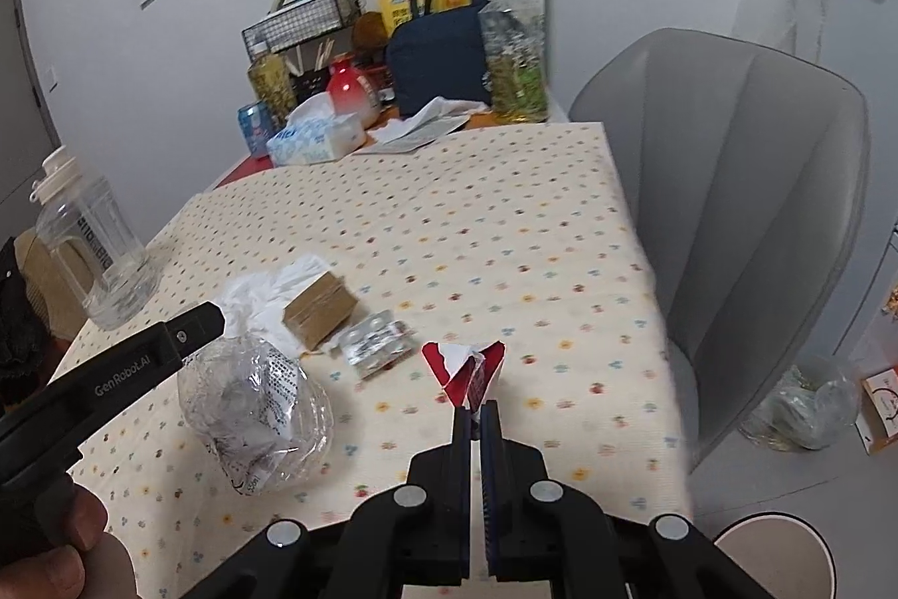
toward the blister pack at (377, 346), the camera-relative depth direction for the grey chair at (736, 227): closer
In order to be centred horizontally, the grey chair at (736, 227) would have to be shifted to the left.
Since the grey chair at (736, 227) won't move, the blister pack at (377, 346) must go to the right in the image to meet it.
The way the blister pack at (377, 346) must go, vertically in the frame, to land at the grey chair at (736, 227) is up.
